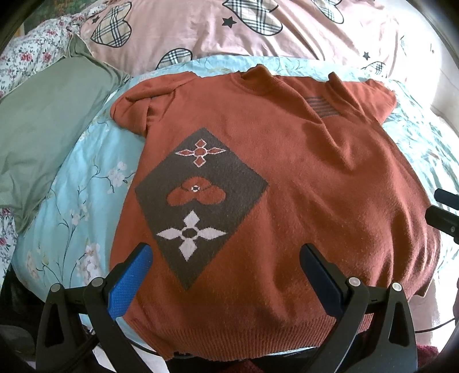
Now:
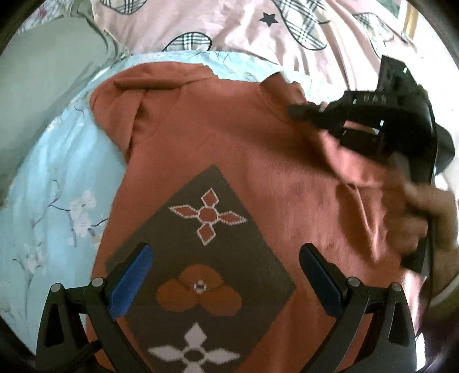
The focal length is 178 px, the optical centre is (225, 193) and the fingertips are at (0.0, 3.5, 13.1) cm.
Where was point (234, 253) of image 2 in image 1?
[218, 168]
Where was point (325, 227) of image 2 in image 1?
[293, 148]
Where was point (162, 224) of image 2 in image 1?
[170, 162]
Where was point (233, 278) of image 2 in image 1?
[218, 182]
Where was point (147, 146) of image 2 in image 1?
[157, 128]
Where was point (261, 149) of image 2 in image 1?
[236, 113]
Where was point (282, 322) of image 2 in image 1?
[259, 207]
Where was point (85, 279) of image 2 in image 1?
[119, 208]
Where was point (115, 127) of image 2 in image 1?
[133, 123]
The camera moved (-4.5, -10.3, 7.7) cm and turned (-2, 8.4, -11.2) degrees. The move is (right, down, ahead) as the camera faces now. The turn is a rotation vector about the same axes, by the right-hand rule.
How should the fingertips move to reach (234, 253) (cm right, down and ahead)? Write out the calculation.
Match in image 1: (218, 168)
Lens distortion: small
Corrected for the turn = (218, 168) rotated by (2, -8.4, 11.2) degrees = (197, 158)
Parallax in y = 158 - 253 = -95 px
Pixels from centre = 158 - 193 = -35 px
Depth = (focal length * move down - pixels from centre * move ahead) / parallax = (178 * (-10.3) - (-35) * 7.7) / (-95) = (-1833.4 - (-269.5)) / (-95) = -1563.9 / (-95) = 16.5 cm
Right of the camera ~ 0.9 cm
Down from the camera ~ 5.8 cm
From the fingertips = (right, down, depth) - fingertips = (0.9, 5.8, 16.5) - (0.0, 3.5, 13.1) = (0.9, 2.3, 3.4) cm
Would closing now pinch that exact spot? no
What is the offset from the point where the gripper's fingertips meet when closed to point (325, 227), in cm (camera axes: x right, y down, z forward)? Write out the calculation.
Match in image 1: (293, 148)
Lens distortion: too large to triangulate
Depth by eye ~ 19.5 cm
Right of the camera ~ 12.4 cm
Down from the camera ~ 4.2 cm
From the fingertips = (right, down, depth) - fingertips = (12.4, 4.2, 19.5) - (0.0, 3.5, 13.1) = (12.4, 0.7, 6.4) cm
Would closing now pinch that exact spot? no
